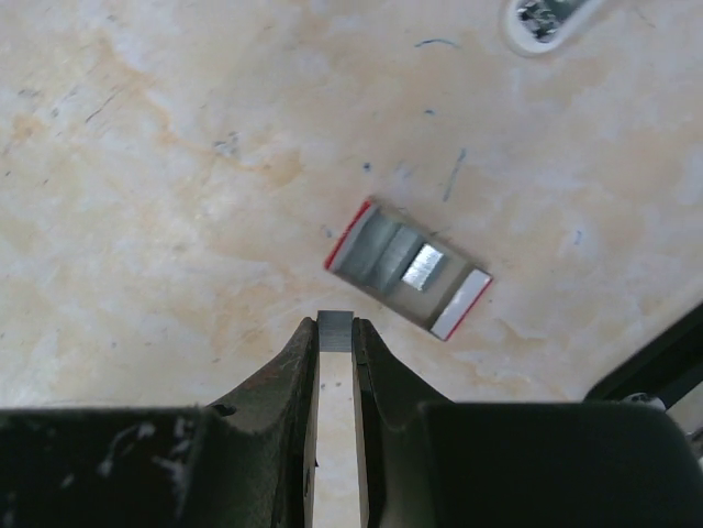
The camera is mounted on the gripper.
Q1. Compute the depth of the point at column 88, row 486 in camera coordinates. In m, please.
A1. I'd say 0.030 meters.

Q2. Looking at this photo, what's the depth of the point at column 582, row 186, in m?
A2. 0.194 meters, roughly.

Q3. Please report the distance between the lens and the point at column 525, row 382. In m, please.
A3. It's about 0.217 meters away.

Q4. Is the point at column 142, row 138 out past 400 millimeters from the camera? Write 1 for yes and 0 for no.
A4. 0

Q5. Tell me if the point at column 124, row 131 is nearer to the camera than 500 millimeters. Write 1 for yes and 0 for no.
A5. 1

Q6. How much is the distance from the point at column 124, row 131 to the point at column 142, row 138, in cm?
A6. I'd say 0.8 centimeters.

